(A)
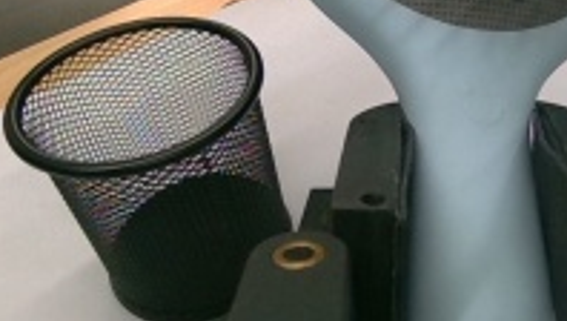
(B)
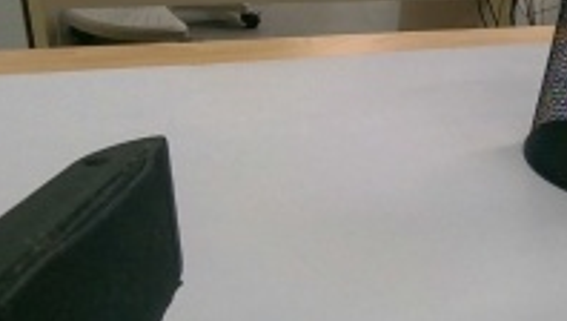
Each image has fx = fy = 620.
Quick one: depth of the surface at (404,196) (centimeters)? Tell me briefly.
30.1 centimeters or so.

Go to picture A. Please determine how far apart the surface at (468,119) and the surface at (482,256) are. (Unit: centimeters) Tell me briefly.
About 2.1 centimeters.

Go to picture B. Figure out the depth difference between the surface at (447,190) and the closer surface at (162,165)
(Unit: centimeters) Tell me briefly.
21.3 centimeters.

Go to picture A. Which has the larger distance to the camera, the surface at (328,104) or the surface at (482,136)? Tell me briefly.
Probably the surface at (328,104).

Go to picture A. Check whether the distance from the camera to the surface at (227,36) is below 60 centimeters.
yep

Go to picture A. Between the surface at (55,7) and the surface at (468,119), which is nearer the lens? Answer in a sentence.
The surface at (468,119) is in front.

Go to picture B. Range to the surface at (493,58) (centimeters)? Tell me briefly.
Somewhere near 46.5 centimeters.

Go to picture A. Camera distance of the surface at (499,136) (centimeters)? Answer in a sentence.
The surface at (499,136) sits about 9.0 centimeters away.

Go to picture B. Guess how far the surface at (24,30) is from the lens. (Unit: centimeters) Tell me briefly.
137.6 centimeters from the camera.

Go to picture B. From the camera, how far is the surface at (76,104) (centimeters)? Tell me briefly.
Somewhere near 37.4 centimeters.

